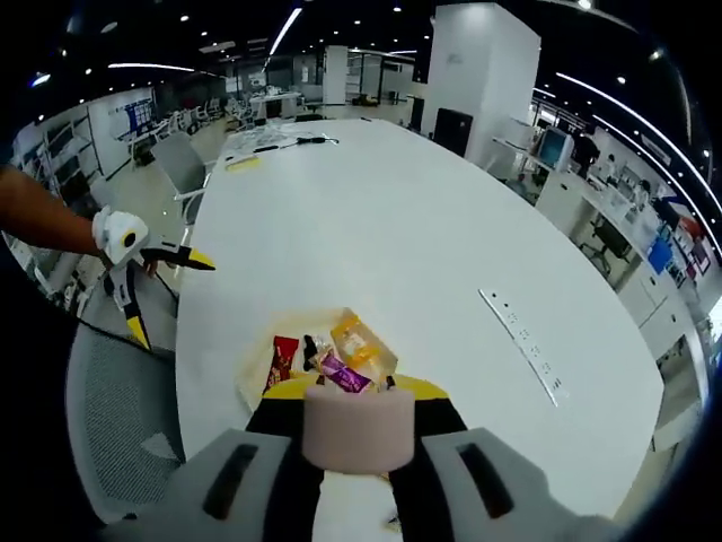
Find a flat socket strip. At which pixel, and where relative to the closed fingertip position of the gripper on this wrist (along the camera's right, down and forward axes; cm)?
(519, 340), offset (29.1, 6.9, 23.2)

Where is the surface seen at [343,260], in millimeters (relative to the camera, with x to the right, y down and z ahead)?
(-29, -28, 475)

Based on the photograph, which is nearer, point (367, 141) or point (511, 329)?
point (511, 329)

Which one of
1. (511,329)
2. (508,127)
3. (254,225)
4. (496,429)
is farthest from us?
(508,127)

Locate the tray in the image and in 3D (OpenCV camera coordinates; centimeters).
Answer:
(255, 384), at (-14.4, 15.5, 28.7)

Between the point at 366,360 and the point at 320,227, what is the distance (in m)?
0.340

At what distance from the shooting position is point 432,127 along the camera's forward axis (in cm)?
270.8

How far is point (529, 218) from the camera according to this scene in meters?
0.692

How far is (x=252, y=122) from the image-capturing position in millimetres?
4190

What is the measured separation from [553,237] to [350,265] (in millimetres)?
733

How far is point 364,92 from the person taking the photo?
4.922 m

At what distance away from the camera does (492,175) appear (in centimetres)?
260.5

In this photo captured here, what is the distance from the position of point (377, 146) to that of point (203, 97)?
21.160 feet

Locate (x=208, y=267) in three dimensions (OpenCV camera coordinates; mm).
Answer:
(-242, -12, 330)

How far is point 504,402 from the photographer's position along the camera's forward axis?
0.282 metres

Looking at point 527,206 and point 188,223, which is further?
point 188,223

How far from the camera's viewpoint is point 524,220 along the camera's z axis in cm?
67.2

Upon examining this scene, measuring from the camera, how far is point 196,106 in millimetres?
4009

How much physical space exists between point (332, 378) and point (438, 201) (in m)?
0.600
